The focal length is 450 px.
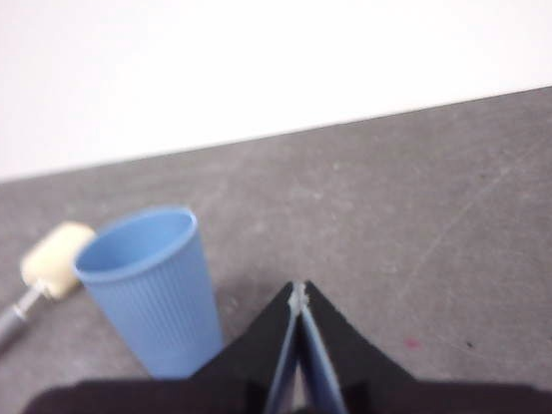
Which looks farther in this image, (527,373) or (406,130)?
(406,130)

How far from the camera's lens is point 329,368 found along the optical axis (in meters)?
0.074

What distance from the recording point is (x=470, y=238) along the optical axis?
383 mm

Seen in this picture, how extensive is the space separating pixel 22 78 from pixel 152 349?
73.6 cm

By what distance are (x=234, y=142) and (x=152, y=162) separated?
15.0 centimetres

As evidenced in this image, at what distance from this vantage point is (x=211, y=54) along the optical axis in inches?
29.61

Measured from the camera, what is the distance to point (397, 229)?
426 mm

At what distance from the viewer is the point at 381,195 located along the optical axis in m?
0.496

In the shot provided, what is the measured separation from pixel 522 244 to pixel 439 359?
139mm

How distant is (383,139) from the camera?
0.637 meters

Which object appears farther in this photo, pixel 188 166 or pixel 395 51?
pixel 188 166

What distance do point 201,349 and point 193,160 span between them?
0.496 m

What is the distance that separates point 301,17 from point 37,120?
0.543m

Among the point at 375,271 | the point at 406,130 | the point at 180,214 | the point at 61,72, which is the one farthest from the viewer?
the point at 61,72

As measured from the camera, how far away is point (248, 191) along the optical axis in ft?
1.965

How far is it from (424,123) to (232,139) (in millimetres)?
342

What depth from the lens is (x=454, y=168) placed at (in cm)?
50.6

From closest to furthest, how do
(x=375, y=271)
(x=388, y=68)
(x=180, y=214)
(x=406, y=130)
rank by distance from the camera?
(x=180, y=214)
(x=375, y=271)
(x=406, y=130)
(x=388, y=68)

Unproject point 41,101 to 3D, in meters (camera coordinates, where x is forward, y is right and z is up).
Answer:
(0.861, -0.433, 0.196)

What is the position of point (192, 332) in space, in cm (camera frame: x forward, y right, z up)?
(30.8, -5.6, -8.5)

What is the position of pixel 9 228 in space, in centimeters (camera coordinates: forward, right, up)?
(69.2, -39.4, -3.3)

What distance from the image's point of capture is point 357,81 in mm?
724

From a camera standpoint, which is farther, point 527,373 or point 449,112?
point 449,112
